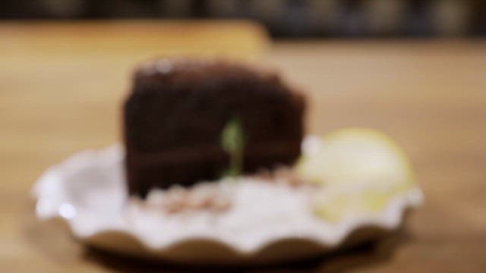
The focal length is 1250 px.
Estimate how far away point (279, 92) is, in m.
0.687
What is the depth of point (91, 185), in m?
0.673
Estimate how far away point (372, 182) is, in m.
0.611
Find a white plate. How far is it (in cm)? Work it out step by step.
Pixel: (200, 233)
Edges: (39, 202), (397, 227)
Size in pixels = sqrt((397 - 39)**2 + (227 - 202)**2) = 359 px
True size ~ 17.2 cm
Distance = focal length * true size / size in pixels = 1250 * 17.2 / 359 = 59.9 cm
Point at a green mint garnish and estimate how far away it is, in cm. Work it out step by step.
Pixel: (233, 145)
Edges: (232, 118), (235, 176)
Size in pixels = sqrt((235 - 232)**2 + (176 - 118)**2) = 58 px
True size ~ 3.1 cm
Distance = focal length * true size / size in pixels = 1250 * 3.1 / 58 = 66.8 cm
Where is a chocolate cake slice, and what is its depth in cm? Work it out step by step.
Pixel: (201, 120)
Edges: (125, 133), (303, 110)
Size in pixels = sqrt((303 - 125)**2 + (133 - 110)**2) = 179 px
True size ~ 9.6 cm
Distance = focal length * true size / size in pixels = 1250 * 9.6 / 179 = 67.0 cm
